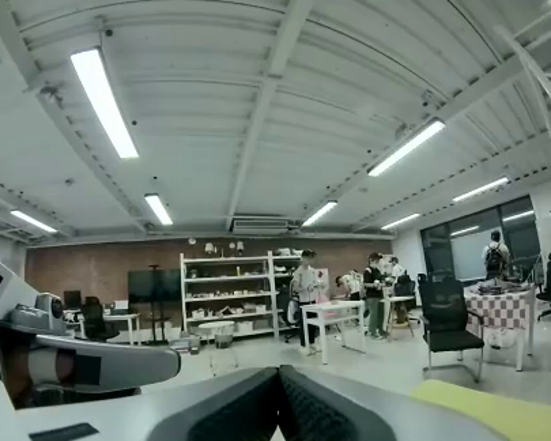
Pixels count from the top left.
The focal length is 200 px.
How far is point 155,159 from where the picture was taken?
=> Approximately 8.5 feet.
Say whether point 368,211 sits closer to the lens than point 140,290 does. Return a boolean.
=> false
What's the 3D distance point 437,270 to point 155,159?
=> About 21.3 feet, straight-line.
Depth check: which is nearer the camera, point 329,350 or point 185,199?
=> It looks like point 329,350 is nearer.
Give the 3D distance separating point 185,199 and point 329,350.
=> Approximately 12.0 feet.
How far off is point 368,211 from point 140,290?
=> The distance is about 18.8 feet.
